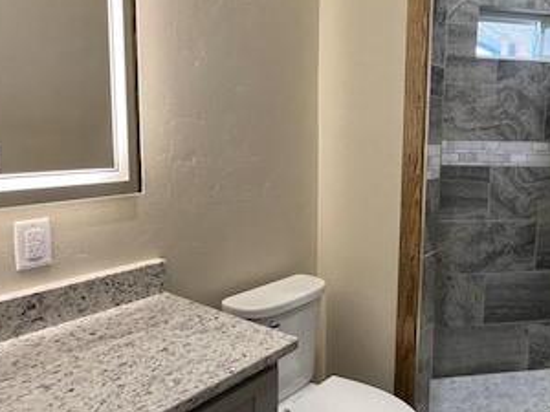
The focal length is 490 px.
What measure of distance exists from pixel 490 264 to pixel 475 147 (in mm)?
665

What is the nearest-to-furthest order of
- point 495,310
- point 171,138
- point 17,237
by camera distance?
1. point 17,237
2. point 171,138
3. point 495,310

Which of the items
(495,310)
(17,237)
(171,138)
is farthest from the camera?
(495,310)

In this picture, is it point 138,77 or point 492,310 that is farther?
point 492,310

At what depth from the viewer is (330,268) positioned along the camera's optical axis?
7.00 ft

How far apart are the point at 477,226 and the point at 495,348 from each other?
728mm

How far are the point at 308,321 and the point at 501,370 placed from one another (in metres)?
1.49

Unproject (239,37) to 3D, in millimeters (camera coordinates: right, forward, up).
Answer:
(-102, 1694, 576)

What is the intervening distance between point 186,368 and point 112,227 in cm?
53

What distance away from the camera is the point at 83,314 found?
1.42 meters

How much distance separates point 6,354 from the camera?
4.13 feet

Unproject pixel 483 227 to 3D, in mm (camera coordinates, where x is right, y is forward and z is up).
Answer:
(1151, 2500, -123)

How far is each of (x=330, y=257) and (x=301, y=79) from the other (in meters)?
0.76

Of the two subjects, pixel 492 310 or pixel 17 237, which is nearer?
pixel 17 237

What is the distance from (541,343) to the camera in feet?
8.47

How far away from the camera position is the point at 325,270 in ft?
7.08

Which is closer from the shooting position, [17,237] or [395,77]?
[17,237]

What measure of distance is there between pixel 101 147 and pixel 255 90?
568mm

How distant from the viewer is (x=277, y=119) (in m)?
1.88

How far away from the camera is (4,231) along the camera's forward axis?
1.31 meters

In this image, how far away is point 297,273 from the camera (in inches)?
81.0

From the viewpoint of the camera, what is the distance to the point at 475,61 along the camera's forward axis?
237 cm

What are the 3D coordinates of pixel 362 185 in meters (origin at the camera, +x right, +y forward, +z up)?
(0.37, 1.96, 0.08)
